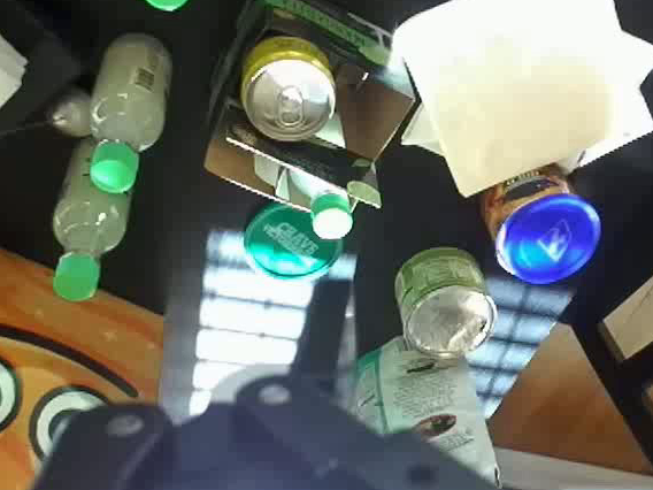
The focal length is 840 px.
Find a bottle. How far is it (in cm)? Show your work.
Position in the image: (131, 86)
Edges: (90, 107), (163, 118)
Size in the image = √((163 − 90)² + (118 − 107)²) = 74 px
Real size ≈ 4.8 cm
Distance from the camera = focal length × real size ÷ size in the image = 840 × 4.8 ÷ 74 = 54.5 cm
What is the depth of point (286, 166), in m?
0.524
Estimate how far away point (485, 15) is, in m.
0.655
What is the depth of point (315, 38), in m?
0.545
